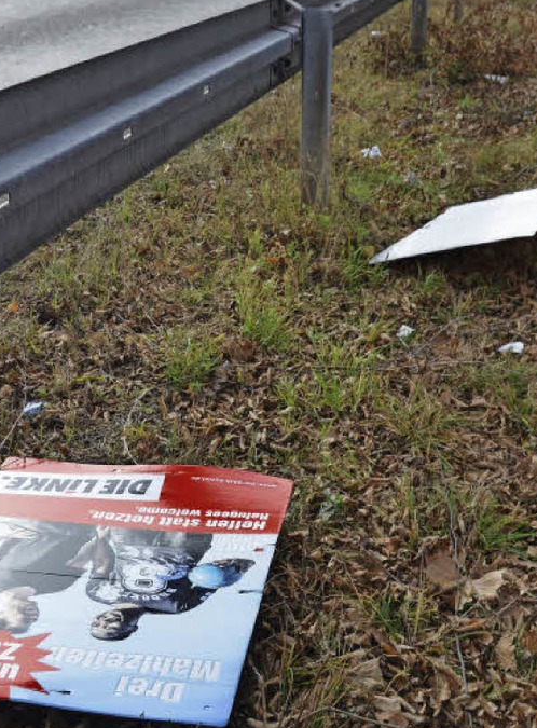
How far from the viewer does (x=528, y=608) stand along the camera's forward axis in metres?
2.53

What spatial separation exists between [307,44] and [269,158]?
3.69ft

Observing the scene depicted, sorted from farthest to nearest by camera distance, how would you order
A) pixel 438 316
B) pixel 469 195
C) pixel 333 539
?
1. pixel 469 195
2. pixel 438 316
3. pixel 333 539

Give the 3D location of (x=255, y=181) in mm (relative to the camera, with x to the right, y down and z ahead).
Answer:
(-76, -1027, 5541)

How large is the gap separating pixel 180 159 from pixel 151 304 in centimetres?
221

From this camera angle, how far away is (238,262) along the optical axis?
452cm

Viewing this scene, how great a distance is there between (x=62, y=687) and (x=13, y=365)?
1.71 meters

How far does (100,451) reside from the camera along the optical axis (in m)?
3.18

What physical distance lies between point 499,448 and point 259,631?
1152mm

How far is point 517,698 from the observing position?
2.26m

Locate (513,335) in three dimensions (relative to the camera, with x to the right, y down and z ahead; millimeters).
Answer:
(997, -114, 4005)

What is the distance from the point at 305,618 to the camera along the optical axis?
2504 mm

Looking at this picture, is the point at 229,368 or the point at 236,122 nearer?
the point at 229,368

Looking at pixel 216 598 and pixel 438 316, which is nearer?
pixel 216 598

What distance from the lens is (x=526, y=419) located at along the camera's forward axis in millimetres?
3329

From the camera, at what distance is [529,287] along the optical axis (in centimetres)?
435

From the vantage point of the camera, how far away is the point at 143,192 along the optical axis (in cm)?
552

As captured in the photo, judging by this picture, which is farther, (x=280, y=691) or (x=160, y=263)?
(x=160, y=263)

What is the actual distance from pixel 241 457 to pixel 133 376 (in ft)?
2.10

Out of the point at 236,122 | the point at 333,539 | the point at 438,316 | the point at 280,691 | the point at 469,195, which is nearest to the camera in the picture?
the point at 280,691

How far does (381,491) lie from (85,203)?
122 centimetres

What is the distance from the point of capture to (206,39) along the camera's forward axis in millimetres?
3741

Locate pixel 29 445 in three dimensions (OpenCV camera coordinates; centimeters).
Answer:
(-77, 26, 319)
